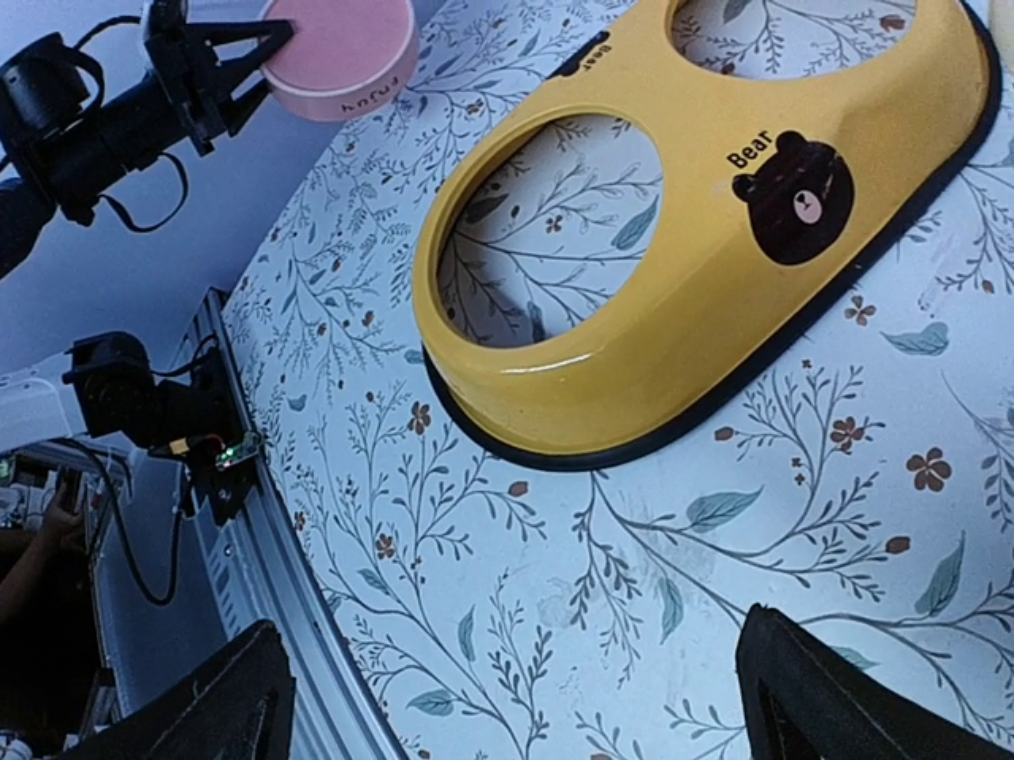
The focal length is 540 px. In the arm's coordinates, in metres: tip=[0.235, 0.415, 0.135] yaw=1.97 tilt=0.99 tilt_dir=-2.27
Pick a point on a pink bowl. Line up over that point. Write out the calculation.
Pink bowl: pixel (350, 59)
Spot straight below the gripper: (701, 610)
Gap right in the picture ~ -0.150 m
Gap up in the picture ~ 0.351 m
Picture right, in the arm's axes = (cos(yaw), sin(yaw)) = (cos(1.97), sin(1.97)) = (-0.389, 0.921)
Picture up, in the arm's axes = (-sin(yaw), cos(yaw)) = (-0.921, -0.389)
Move = gap right * picture right + gap up * picture up = -0.150 * (-0.389, 0.921) + 0.351 * (-0.921, -0.389) = (-0.265, -0.275) m
Goal = tip + move = (0.235, 0.415) + (-0.265, -0.275) = (-0.030, 0.140) m
Distance to move = sqrt((-0.265)**2 + (-0.275)**2) = 0.382 m
Lined up before the move (within 0.02 m)? 0.382 >= 0.02, so no
